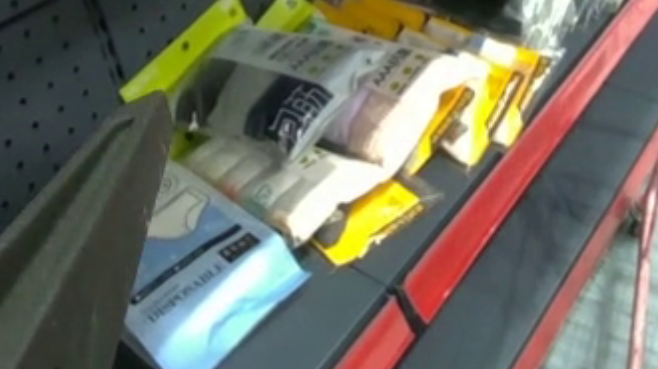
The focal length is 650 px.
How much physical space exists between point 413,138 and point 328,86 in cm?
8.2

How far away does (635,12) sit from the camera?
2.439 feet

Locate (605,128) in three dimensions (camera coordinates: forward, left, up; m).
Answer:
(1.094, -0.471, 0.094)

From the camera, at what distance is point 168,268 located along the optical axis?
0.465 metres

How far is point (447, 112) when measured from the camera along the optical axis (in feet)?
1.864

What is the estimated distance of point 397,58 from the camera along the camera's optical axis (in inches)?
22.34

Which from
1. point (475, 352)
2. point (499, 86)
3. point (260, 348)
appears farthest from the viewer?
point (475, 352)

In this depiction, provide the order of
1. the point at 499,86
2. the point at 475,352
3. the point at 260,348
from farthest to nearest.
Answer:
the point at 475,352, the point at 499,86, the point at 260,348

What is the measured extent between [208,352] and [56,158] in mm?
244

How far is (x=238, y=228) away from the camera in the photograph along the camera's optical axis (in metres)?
0.487

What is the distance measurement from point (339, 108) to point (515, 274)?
50.6 cm

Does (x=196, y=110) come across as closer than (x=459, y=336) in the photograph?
Yes

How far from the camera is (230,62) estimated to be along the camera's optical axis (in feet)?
1.949

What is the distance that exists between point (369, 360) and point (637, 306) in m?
0.616

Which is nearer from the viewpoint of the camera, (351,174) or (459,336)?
(351,174)

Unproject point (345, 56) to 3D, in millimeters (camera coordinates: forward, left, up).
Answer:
(542, -16, 104)

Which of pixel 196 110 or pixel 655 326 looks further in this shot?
pixel 655 326

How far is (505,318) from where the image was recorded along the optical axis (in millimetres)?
885

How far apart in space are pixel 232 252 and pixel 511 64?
12.27 inches

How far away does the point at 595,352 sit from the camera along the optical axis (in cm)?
97.0

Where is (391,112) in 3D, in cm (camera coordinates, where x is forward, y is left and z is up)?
(54.0, -5.3, 5.8)

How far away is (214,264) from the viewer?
46.0cm

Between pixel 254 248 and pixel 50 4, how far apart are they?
0.813 feet
